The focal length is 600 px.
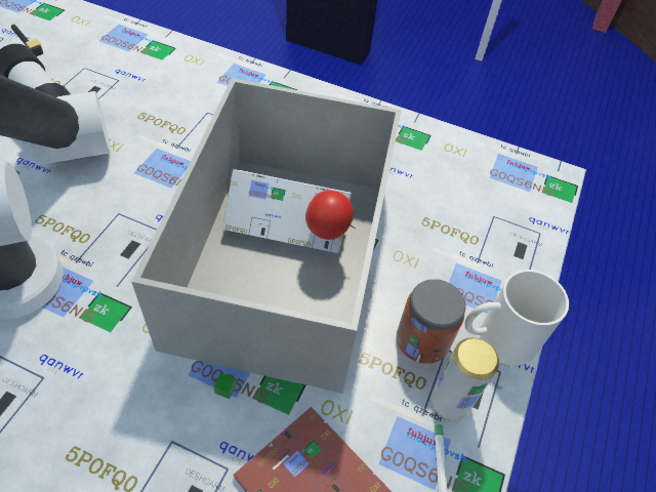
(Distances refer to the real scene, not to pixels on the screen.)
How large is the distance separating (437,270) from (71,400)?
0.546m

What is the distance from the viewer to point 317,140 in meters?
0.962

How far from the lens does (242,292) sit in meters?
0.877

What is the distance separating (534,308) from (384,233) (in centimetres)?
25.5

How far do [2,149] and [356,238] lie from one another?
2.033 feet

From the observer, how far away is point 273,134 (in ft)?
3.188

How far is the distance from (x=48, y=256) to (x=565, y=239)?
2.608ft

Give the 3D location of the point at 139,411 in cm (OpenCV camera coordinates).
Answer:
(-23.9, 21.0, 76.3)

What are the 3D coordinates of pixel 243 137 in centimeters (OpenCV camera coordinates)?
(-13.9, -17.8, 99.1)

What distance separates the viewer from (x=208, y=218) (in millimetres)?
914

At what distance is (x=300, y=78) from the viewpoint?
3.895 feet

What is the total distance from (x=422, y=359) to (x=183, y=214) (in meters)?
0.374

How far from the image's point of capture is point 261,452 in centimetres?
73.2

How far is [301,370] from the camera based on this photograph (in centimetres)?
76.9

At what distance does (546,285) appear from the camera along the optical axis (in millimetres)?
805

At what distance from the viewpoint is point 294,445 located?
29.12 inches

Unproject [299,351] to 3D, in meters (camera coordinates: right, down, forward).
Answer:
(-0.034, 0.127, 0.728)

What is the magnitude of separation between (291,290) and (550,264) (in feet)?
1.349
